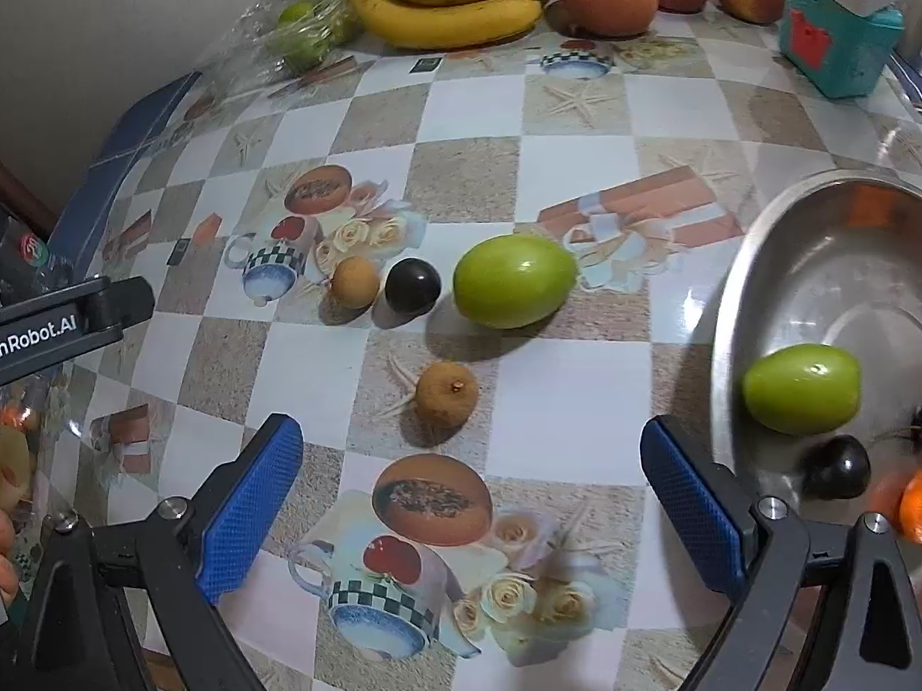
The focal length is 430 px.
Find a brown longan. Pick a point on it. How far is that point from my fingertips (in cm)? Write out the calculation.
Where the fingertips would meet: pixel (472, 417), depth ≈ 12.9 cm
Brown longan: pixel (447, 391), depth ≈ 16.4 cm
Forward = object depth - fingertip depth = 16.4 - 12.9 = 3.5 cm
Right of the fingertips ≈ -0.9 cm
Down from the fingertips ≈ -0.1 cm
Distance = sqrt(forward^2 + right^2 + down^2) = sqrt(3.5^2 + (-0.9)^2 + (-0.1)^2) = 3.6 cm
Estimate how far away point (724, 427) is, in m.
0.12
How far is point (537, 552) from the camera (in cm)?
14.8
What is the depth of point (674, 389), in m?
0.16
